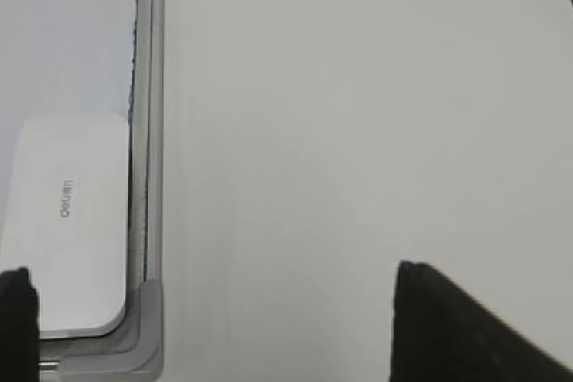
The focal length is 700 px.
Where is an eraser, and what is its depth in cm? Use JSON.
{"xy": [67, 219], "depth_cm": 35.8}
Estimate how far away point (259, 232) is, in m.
0.381
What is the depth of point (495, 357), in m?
0.089
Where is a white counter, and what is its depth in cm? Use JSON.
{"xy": [360, 108], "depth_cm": 43.6}
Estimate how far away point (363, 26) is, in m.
0.482
